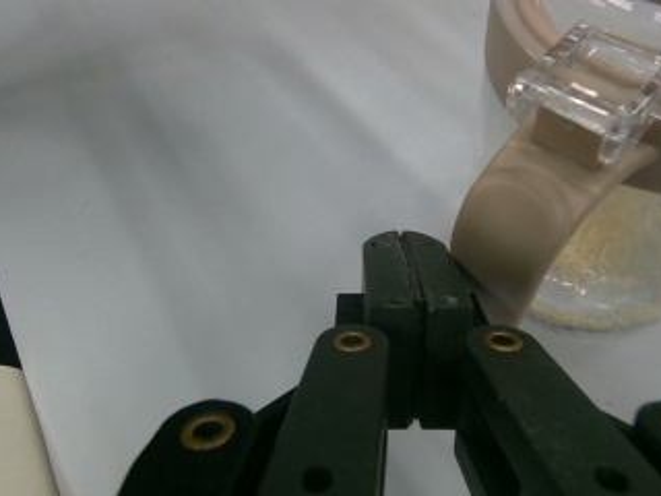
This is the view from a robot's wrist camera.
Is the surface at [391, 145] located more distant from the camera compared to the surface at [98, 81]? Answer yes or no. No
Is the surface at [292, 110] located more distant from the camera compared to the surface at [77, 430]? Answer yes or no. Yes
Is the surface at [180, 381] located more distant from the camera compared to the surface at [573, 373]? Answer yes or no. Yes
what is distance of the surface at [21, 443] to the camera 16.3 centimeters
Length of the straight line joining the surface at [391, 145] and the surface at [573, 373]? 11.3 centimeters
